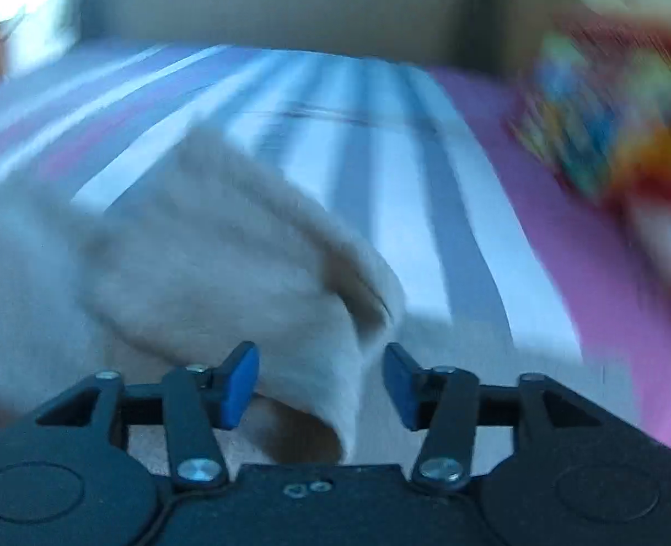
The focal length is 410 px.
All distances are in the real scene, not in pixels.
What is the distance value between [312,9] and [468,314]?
1.781 m

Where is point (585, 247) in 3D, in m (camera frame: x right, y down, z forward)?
(0.288, -0.026, 0.410)

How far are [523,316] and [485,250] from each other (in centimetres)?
8.9

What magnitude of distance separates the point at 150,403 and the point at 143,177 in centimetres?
37.6

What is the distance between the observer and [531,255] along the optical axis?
1.239ft

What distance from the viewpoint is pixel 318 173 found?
0.445 metres

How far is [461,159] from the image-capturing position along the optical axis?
542 millimetres

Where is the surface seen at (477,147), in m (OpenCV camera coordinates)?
(0.222, -0.193, 0.594)

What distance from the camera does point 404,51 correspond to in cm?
170.4

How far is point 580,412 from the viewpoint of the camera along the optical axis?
73mm

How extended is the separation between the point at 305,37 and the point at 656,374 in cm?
185.6

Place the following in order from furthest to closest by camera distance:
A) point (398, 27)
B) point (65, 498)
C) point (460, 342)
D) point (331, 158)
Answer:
point (398, 27)
point (331, 158)
point (460, 342)
point (65, 498)

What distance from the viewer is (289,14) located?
5.215ft

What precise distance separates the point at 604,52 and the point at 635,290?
17.11 inches

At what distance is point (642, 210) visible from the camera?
0.401 meters

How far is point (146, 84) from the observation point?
70.2 centimetres

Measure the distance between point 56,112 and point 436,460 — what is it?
77.9cm

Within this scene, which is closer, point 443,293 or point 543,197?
point 443,293

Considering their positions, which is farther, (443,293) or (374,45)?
(374,45)

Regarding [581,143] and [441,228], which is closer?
[441,228]

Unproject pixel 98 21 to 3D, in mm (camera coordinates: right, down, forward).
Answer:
(-1139, -1201, 1464)

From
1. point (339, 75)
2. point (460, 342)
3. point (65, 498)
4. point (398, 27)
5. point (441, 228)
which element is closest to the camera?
point (65, 498)

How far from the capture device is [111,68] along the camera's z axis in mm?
823
